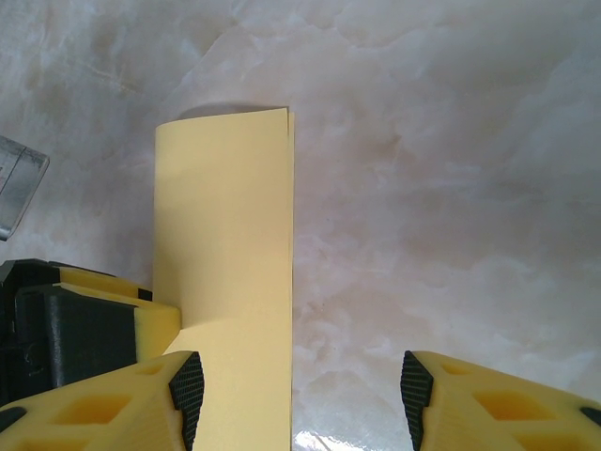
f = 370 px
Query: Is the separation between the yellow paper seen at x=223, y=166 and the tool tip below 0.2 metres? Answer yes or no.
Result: yes
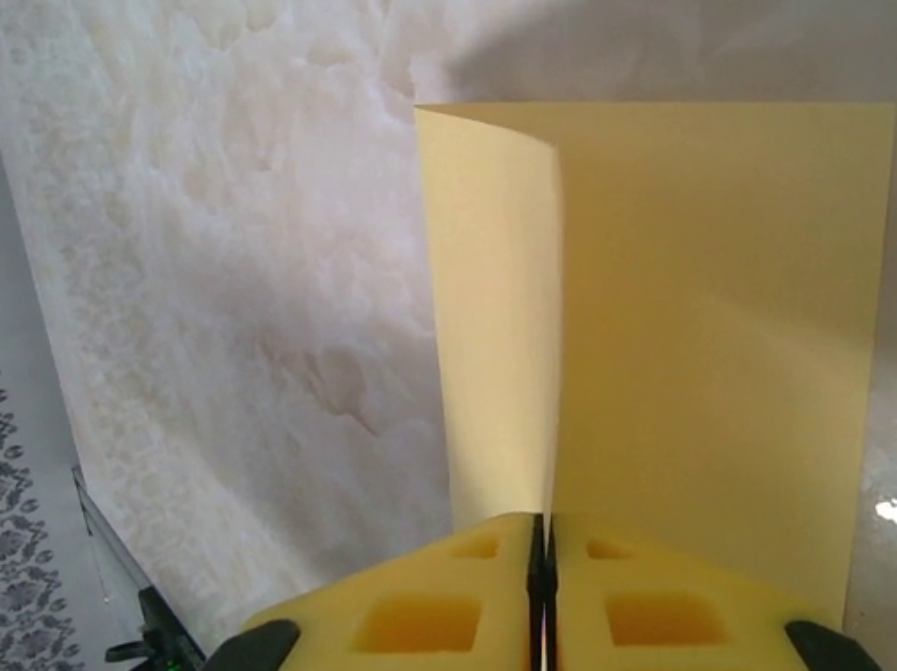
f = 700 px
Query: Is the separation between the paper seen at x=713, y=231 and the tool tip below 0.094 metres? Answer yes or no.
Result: yes
